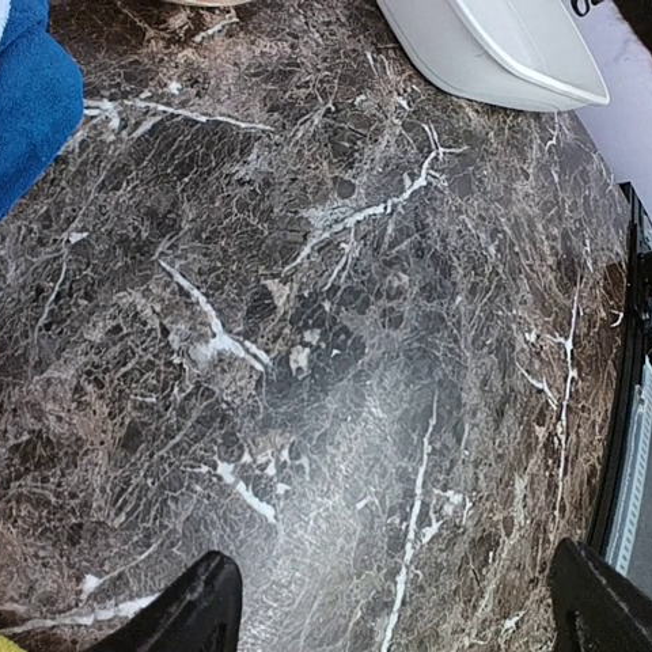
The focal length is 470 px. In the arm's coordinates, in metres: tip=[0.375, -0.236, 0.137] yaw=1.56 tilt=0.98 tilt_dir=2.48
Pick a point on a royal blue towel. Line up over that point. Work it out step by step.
Royal blue towel: at (27, 112)
Spot straight below the gripper: (209, 519)
Offset right in the image ≈ -0.109 m
Offset up in the image ≈ 0.145 m
Image right, in the arm's axes = (cos(yaw), sin(yaw)) = (cos(1.56), sin(1.56)) = (0.011, 1.000)
Image up, in the arm's axes = (-sin(yaw), cos(yaw)) = (-1.000, 0.011)
Move = offset right × image right + offset up × image up = -0.109 × (0.011, 1.000) + 0.145 × (-1.000, 0.011) = (-0.146, -0.107) m
Goal = tip + move = (0.375, -0.236) + (-0.146, -0.107) = (0.229, -0.343) m
Distance to move = √((-0.146)² + (-0.107)²) = 0.181 m
Lined up before moving (within 0.02 m)? 0.181 ≥ 0.02, so no
